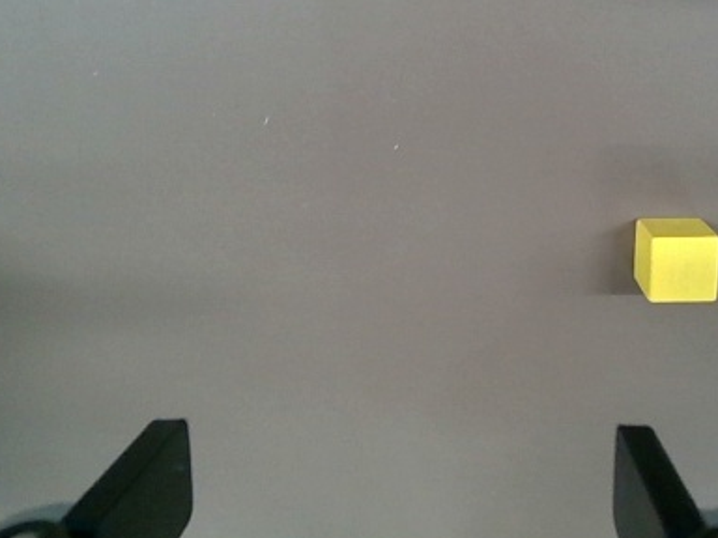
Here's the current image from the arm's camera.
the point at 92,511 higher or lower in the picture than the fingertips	lower
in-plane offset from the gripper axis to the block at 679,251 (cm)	17.2 right; 3.1 down
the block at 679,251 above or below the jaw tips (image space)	above
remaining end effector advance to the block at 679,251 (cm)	34.6
